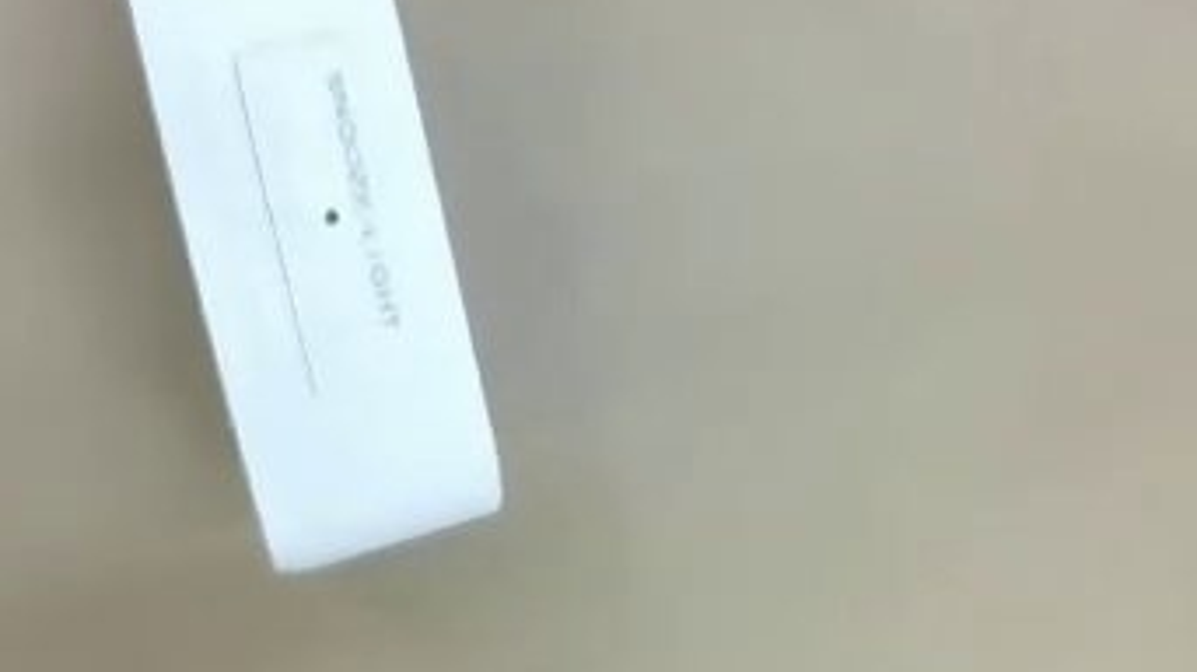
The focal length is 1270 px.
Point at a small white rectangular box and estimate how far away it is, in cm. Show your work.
Pixel: (309, 250)
Edges: (184, 240), (436, 182)
Span in the image = sqrt((436 - 184)^2 + (240 - 182)^2) = 259 px
Physical span: about 4.7 cm
Distance = focal length * physical span / span in the image = 1270 * 4.7 / 259 = 23.0 cm
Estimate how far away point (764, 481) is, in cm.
32.7
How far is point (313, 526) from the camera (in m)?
0.241
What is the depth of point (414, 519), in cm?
24.6
